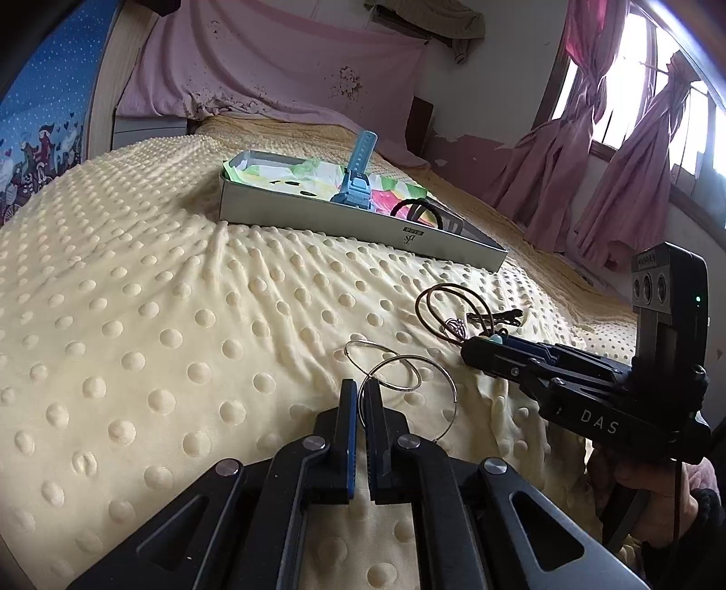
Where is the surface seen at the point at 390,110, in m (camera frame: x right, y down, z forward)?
(0.209, -1.336, 1.447)

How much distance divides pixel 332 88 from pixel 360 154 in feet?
5.117

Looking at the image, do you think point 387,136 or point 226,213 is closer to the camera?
point 226,213

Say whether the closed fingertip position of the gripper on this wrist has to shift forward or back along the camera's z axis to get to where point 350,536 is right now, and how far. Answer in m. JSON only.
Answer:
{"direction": "back", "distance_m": 0.052}

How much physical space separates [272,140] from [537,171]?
1062 mm

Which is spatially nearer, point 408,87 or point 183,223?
point 183,223

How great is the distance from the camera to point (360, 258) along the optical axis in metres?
0.218

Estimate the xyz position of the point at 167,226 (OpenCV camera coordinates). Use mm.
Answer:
(-146, -69, 170)

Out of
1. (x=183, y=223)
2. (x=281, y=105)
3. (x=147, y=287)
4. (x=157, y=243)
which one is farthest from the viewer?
(x=281, y=105)

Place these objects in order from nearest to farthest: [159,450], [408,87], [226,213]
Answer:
[159,450] → [226,213] → [408,87]

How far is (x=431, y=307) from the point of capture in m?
0.209

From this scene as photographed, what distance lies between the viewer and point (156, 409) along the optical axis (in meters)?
0.082

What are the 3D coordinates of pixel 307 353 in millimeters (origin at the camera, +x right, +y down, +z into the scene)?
(-26, 19, 141)

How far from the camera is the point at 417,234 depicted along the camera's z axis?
26.5cm

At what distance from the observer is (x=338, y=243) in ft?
0.745

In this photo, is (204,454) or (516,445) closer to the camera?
(204,454)

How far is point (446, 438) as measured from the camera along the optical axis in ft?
0.402

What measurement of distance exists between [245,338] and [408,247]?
200 mm

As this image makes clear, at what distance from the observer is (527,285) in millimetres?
338

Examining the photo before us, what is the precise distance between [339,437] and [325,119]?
142.5cm

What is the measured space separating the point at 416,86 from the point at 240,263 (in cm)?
203.6

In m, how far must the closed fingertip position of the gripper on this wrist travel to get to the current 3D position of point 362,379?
0.011

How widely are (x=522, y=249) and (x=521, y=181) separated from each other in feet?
1.281

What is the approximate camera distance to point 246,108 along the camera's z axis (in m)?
0.973

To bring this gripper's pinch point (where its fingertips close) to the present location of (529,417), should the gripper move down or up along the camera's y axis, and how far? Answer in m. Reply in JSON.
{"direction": "down", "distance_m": 0.026}

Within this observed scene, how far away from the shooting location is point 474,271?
0.299 meters

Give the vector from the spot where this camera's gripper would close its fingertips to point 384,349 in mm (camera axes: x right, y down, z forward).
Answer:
(15, -16, 33)
